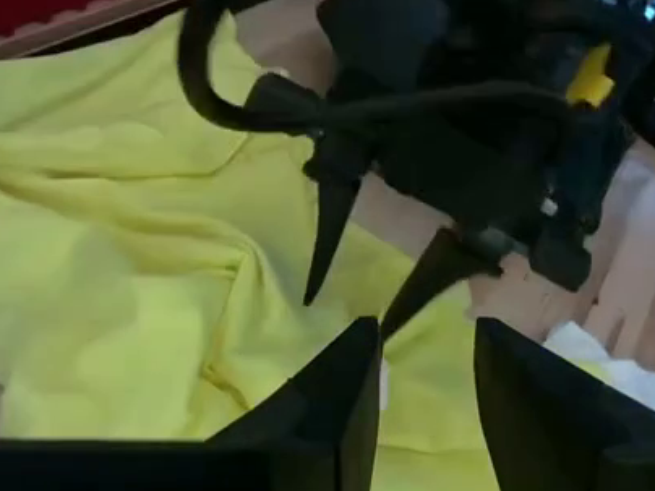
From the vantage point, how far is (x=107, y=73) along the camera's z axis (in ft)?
1.403

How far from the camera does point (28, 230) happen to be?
0.319 meters

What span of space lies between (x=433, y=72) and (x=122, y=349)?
0.666ft

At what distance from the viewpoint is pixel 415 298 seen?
0.276 metres

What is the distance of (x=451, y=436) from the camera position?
1.023 feet

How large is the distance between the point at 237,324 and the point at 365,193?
7.62 inches

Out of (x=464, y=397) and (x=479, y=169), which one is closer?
(x=479, y=169)

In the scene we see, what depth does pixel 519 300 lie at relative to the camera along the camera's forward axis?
437 mm

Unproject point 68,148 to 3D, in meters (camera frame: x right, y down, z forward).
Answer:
(-0.170, -0.064, 0.359)

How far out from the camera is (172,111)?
0.422 m

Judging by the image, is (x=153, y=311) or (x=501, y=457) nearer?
(x=501, y=457)

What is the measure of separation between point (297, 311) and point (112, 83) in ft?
0.817

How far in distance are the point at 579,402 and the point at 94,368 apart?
25.1cm

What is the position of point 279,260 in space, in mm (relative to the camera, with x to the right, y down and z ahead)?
(-33, 11, 376)

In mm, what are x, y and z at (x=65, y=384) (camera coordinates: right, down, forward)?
(-126, 67, 260)

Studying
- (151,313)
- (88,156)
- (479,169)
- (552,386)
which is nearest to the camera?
(552,386)

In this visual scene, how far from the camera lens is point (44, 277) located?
0.994 feet

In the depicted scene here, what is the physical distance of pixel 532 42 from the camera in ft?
0.684

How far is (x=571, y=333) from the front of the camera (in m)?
0.431

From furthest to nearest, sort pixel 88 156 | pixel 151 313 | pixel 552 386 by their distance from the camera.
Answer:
pixel 88 156
pixel 151 313
pixel 552 386

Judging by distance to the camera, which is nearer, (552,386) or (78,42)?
(552,386)

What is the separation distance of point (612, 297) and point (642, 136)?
0.274m

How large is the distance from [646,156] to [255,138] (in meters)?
0.478
